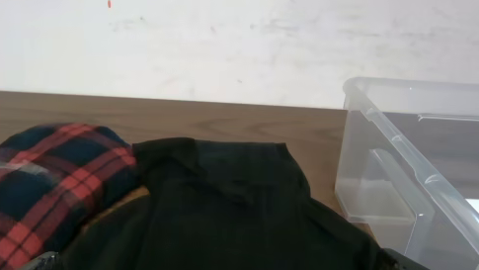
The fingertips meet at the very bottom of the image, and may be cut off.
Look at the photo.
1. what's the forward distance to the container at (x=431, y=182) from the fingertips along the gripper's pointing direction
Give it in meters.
Approx. 0.103 meters
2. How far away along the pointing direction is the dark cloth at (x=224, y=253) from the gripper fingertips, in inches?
Approx. 4.9 inches
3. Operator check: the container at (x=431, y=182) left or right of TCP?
Right
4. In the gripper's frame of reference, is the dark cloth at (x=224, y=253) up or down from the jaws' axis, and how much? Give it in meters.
Down 0.113 meters
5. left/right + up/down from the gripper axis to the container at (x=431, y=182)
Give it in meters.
Right 0.139 meters, then down 0.033 meters
